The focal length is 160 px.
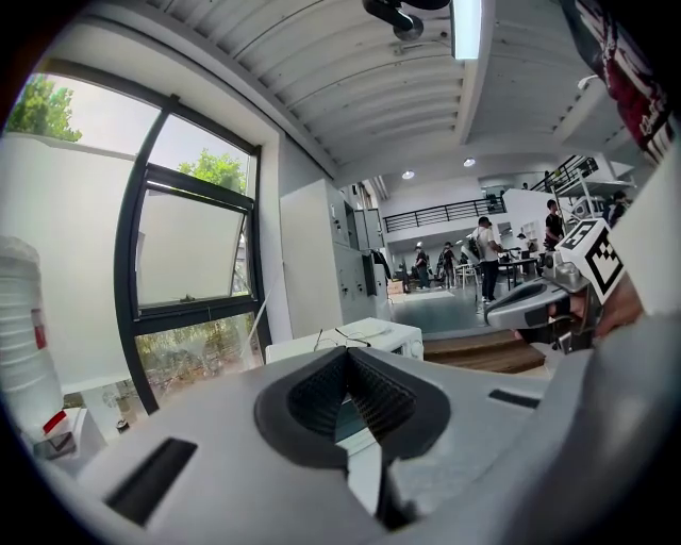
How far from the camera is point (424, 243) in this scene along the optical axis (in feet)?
19.920

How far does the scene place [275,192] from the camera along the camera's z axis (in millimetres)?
1173

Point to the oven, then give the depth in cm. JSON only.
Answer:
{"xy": [366, 336], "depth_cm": 42.8}

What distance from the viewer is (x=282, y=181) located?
1.208 m

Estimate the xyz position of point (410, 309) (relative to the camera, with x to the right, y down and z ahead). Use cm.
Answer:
(146.9, 90.4, 331.2)

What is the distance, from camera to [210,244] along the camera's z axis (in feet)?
3.312

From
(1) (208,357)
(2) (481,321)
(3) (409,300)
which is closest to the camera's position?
(1) (208,357)

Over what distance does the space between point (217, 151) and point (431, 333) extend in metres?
3.132

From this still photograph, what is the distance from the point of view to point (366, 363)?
0.081 meters

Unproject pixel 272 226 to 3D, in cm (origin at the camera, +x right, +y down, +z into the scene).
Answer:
(-54.5, -32.6, 116.7)

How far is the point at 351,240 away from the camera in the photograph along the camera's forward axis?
58.37 inches

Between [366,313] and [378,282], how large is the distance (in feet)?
1.052

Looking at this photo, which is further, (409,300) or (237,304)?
(409,300)

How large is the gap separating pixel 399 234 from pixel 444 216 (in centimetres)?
196.9

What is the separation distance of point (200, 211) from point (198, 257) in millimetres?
332

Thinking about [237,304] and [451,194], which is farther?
[451,194]

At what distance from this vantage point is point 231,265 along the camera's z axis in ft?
4.022

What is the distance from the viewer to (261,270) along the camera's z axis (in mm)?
1207
